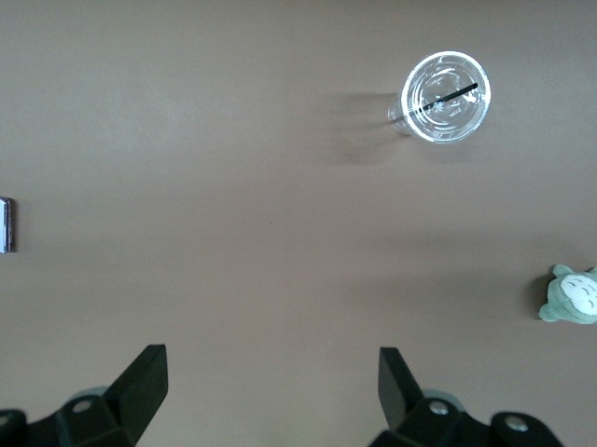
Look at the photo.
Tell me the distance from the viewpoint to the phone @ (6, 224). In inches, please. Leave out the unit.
21.7
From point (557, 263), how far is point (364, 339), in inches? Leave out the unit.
13.2
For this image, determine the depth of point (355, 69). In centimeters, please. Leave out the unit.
52.4
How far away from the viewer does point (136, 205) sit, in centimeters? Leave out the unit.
55.9
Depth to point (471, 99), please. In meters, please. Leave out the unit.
0.394
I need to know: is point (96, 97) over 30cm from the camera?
Yep.
